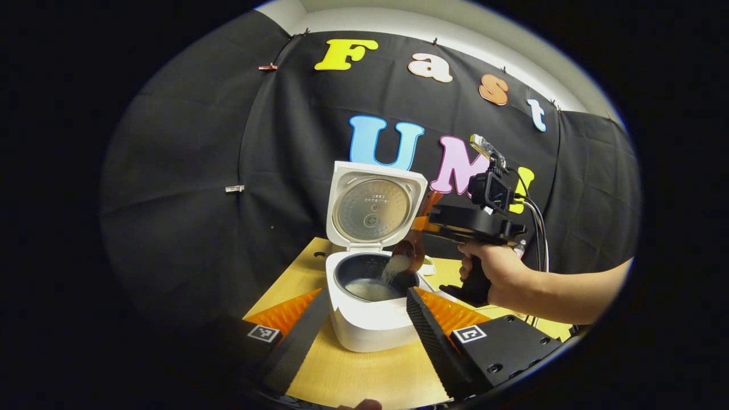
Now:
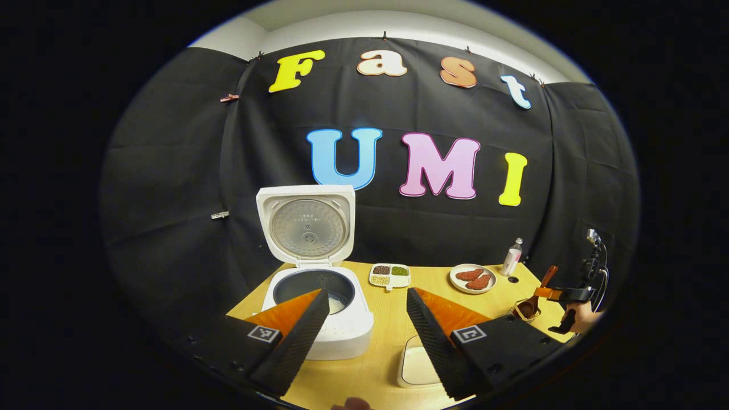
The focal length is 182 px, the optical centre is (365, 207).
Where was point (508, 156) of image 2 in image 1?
[520, 170]
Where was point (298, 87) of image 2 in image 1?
[347, 71]
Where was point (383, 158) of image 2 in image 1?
[419, 153]
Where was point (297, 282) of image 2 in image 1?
[354, 265]
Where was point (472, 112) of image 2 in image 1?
[499, 127]
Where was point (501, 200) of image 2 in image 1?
[509, 207]
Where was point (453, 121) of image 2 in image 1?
[483, 132]
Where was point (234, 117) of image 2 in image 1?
[269, 87]
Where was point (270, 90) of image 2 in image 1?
[316, 67]
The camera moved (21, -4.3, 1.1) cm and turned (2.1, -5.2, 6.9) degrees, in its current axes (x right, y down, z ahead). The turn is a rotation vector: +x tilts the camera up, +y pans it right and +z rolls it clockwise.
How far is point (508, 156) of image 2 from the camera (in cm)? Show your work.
Match in image 1: (520, 170)
Lens distortion: too large to triangulate
Estimated depth ≈ 64.2 cm
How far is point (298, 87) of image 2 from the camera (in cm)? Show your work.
Match in image 1: (347, 71)
Lens distortion: too large to triangulate
Estimated depth ≈ 65.1 cm
